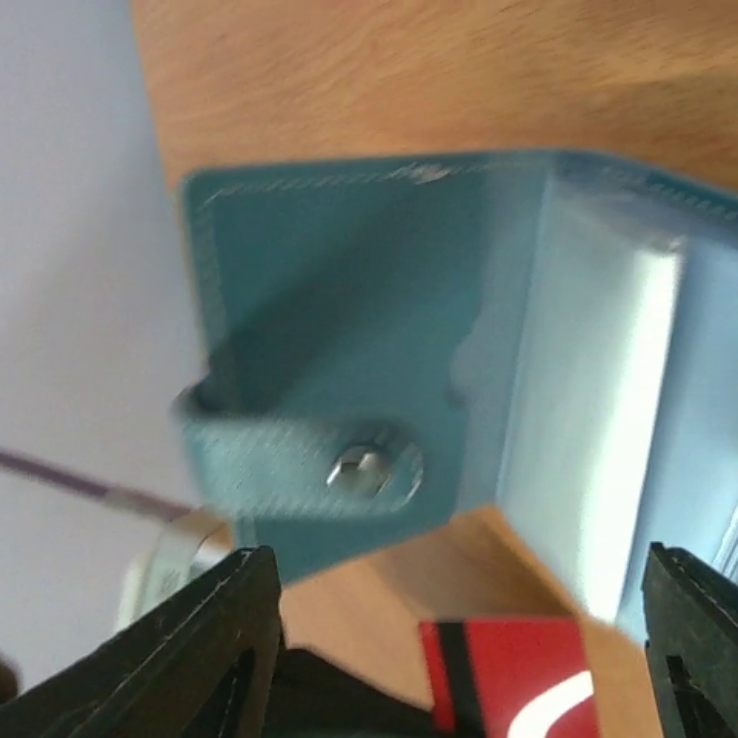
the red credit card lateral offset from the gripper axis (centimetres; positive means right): +1.5
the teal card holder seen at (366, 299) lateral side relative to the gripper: left
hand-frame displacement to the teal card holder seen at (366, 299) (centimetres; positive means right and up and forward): -1.9, +3.2, +4.2
